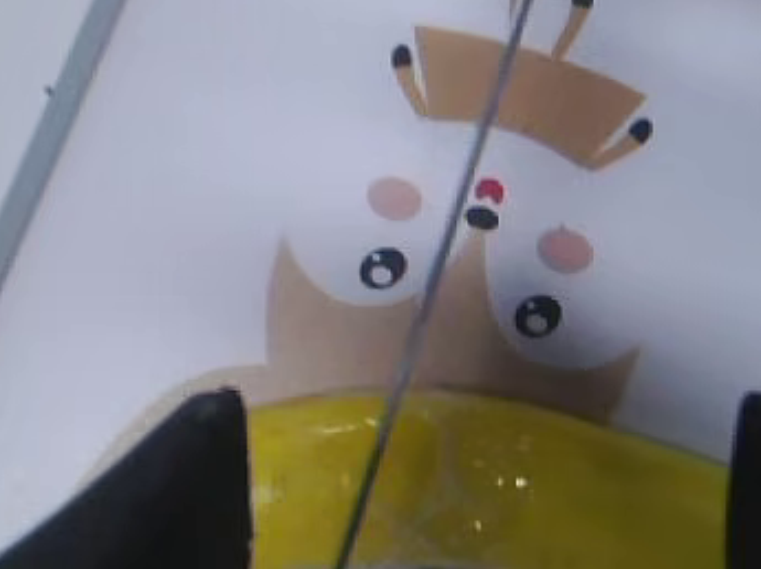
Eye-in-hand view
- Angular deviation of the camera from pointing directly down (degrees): 9 deg
